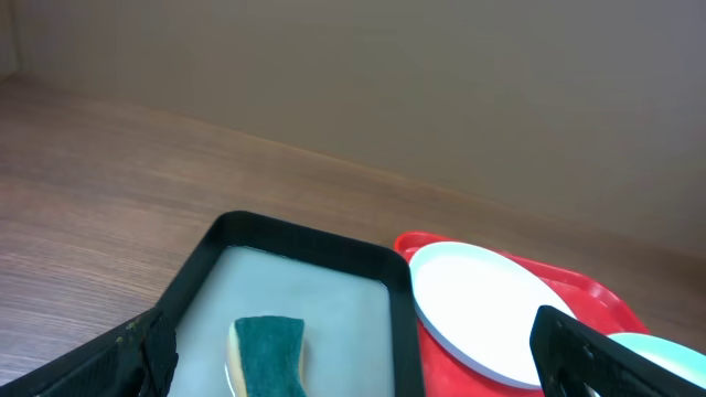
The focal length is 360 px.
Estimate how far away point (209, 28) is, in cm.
53.5
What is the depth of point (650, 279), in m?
0.545
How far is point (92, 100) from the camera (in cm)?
55.4
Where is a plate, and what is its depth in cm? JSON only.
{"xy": [481, 296], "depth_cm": 39.4}
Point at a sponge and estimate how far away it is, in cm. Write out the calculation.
Pixel: (266, 338)
Opposite edges: (227, 356), (302, 356)
Size in the image = 302 - 227 = 75 px
True size: about 5.0 cm
Distance = focal length * true size / size in the image = 360 * 5.0 / 75 = 24.0 cm
